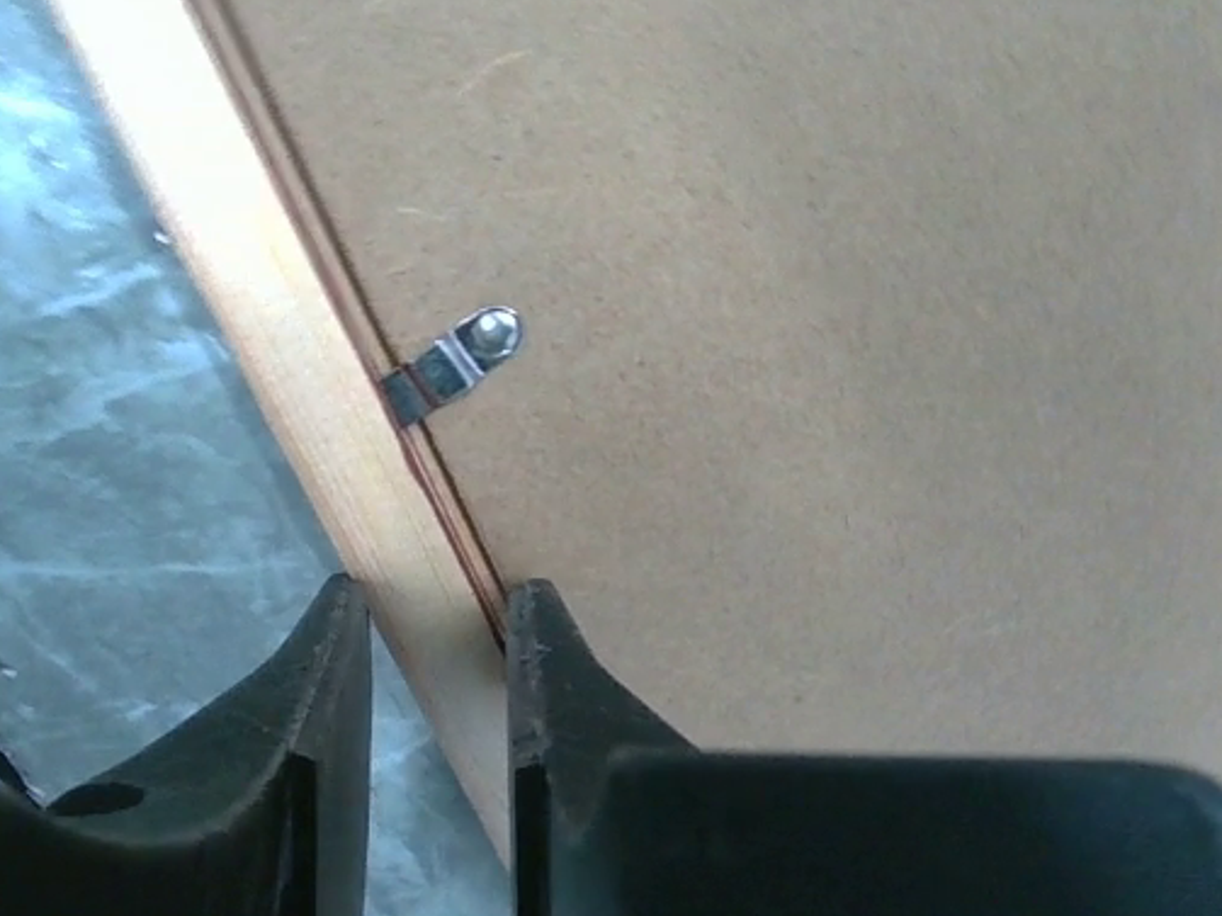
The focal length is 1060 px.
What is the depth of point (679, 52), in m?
0.134
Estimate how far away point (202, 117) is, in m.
0.126
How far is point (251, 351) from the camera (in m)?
0.135
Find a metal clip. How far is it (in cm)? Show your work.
Pixel: (484, 341)
Edges: (392, 408), (518, 317)
Size in the image = √((518 - 392)² + (408 - 317)²) = 155 px
True size ≈ 2.1 cm
Distance = focal length × true size / size in the image = 1060 × 2.1 / 155 = 14.4 cm
